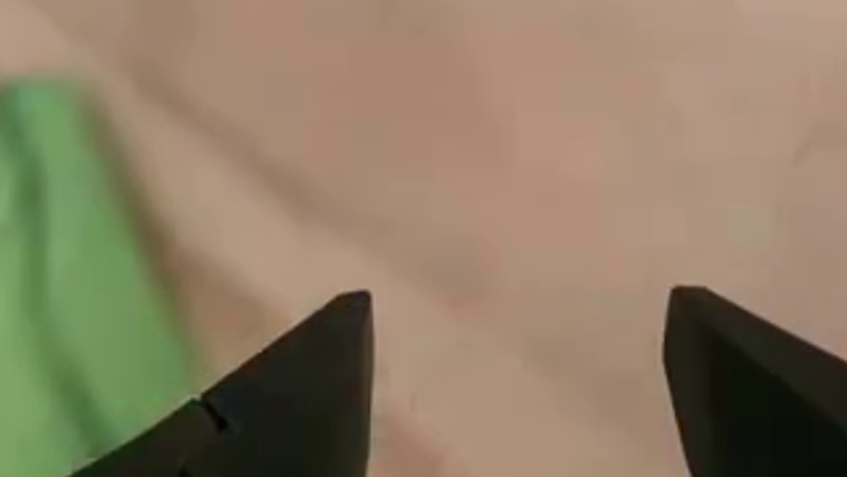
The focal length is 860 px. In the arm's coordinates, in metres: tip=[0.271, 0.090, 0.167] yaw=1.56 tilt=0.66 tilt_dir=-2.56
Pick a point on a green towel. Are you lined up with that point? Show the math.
Green towel: pixel (17, 287)
Where the gripper would land if it went straight down: (695, 324)
Gap right in the picture ≈ -0.267 m
Gap up in the picture ≈ 0.014 m
Picture right, in the arm's axes = (cos(yaw), sin(yaw)) = (cos(1.56), sin(1.56)) = (0.011, 1.000)
Picture up, in the arm's axes = (-sin(yaw), cos(yaw)) = (-1.000, 0.011)
Move = gap right × picture right + gap up × picture up = -0.267 × (0.011, 1.000) + 0.014 × (-1.000, 0.011) = (-0.017, -0.267) m
New position = tip + move = (0.271, 0.090) + (-0.017, -0.267) = (0.254, -0.177) m
Length of the move = √((-0.017)² + (-0.267)²) = 0.268 m
Lined up (within 0.02 m)? 0.268 ≥ 0.02, so no
